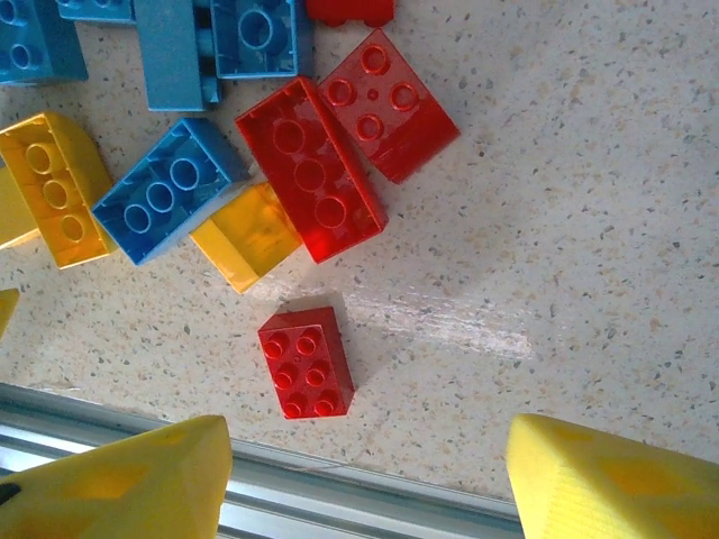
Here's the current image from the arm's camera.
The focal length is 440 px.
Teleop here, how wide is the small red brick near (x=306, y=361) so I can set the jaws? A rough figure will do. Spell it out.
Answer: Thirty-six millimetres
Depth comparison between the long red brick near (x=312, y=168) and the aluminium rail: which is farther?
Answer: The aluminium rail
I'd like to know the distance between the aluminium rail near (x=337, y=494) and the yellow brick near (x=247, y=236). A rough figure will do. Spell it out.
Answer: One hundred sixty-four millimetres
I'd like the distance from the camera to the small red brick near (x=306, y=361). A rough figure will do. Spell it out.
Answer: One hundred ninety-nine millimetres
